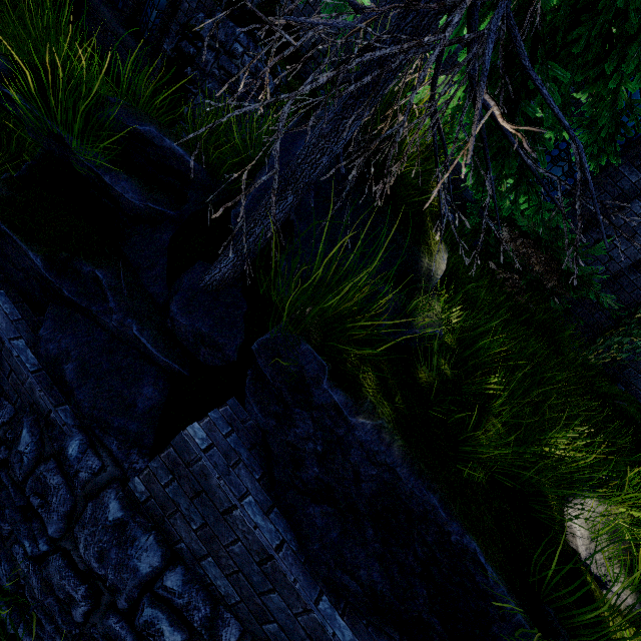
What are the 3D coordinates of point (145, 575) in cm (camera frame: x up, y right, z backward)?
(-182, -125, -229)

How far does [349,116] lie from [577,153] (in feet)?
4.21

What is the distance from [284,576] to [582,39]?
4.11 m

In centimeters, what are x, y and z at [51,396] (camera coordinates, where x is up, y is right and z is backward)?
(-66, -234, -279)

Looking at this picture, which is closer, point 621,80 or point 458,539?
point 458,539

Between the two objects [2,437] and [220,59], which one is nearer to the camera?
[2,437]

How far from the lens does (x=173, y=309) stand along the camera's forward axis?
9.48 feet

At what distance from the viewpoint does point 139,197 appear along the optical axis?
3223 mm

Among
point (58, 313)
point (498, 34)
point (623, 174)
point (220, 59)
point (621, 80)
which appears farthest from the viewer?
point (623, 174)

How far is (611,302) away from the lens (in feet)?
14.0

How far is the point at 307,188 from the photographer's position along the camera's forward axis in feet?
7.82

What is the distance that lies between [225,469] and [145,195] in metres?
2.77

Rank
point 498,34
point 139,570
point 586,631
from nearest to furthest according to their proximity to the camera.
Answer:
1. point 586,631
2. point 498,34
3. point 139,570

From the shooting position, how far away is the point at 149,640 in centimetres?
225

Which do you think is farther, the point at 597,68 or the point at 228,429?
the point at 597,68

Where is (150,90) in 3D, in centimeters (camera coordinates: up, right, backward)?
(286, -212, -399)

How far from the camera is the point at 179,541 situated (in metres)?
2.34

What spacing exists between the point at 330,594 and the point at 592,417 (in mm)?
4133

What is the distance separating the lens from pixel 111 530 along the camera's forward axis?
7.79ft

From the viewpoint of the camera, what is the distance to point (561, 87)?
8.82ft

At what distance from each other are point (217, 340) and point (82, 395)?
1.29 meters

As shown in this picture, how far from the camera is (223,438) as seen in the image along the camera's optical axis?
7.21 ft

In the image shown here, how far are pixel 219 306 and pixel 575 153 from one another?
8.53 ft
